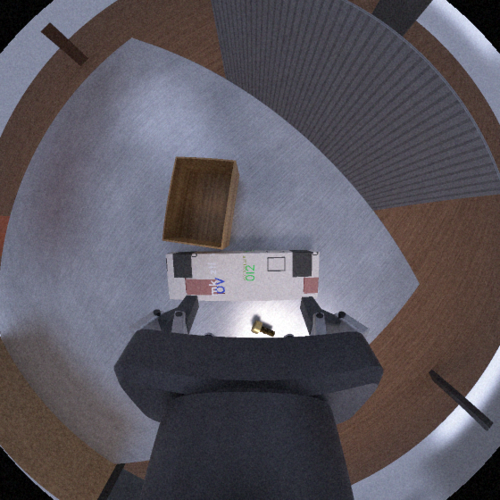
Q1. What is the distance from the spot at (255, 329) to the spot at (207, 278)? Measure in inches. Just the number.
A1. 3.7

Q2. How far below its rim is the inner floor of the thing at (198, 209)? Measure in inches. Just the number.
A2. 2.2

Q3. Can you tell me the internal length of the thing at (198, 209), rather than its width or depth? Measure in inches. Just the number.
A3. 3.6

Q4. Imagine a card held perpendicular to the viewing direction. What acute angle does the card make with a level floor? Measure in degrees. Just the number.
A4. 5

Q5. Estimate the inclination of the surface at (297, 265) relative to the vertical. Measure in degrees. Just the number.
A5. 90

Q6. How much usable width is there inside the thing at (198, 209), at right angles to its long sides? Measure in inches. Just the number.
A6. 2.6

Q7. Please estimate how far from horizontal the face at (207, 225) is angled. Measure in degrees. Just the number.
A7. 0

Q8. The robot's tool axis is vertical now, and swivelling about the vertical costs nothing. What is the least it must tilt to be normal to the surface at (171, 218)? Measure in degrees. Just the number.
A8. 90

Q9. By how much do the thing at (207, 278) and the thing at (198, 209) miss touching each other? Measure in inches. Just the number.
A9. 0.3

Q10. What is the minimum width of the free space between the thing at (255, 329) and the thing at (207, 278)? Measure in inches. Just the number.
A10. 1.4

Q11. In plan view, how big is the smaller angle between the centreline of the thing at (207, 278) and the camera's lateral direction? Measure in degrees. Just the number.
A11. 1

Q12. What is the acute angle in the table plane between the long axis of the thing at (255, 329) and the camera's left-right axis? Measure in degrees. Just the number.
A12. 26

